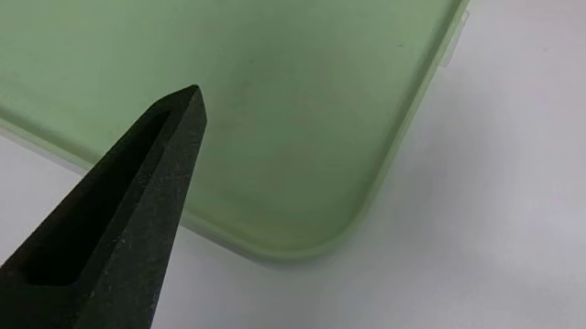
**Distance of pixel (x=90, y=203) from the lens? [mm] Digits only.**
94

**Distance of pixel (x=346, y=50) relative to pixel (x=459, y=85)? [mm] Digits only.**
52

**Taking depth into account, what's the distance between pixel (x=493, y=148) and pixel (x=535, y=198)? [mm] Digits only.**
27

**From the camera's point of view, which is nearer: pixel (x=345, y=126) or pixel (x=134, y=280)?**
pixel (x=134, y=280)

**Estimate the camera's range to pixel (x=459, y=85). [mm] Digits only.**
254

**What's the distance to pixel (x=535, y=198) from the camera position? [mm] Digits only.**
241

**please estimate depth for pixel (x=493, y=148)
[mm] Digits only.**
247

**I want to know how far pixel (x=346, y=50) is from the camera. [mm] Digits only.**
259

